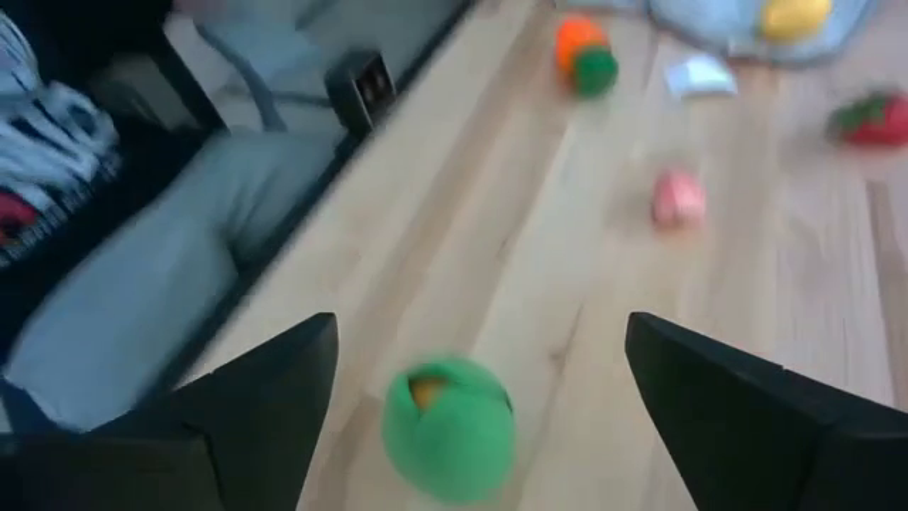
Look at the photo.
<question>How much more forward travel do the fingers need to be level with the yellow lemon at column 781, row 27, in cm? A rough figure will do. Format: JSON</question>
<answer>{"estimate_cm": 28}</answer>
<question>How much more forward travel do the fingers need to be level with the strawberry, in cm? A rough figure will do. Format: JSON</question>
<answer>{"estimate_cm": 19}</answer>
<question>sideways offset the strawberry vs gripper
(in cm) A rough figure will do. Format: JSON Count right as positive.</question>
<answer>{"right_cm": 24}</answer>
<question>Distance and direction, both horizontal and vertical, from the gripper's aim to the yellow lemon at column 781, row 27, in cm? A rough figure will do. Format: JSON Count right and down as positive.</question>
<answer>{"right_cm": 23, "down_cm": -9}</answer>
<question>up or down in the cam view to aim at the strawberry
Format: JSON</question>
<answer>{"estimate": "up"}</answer>
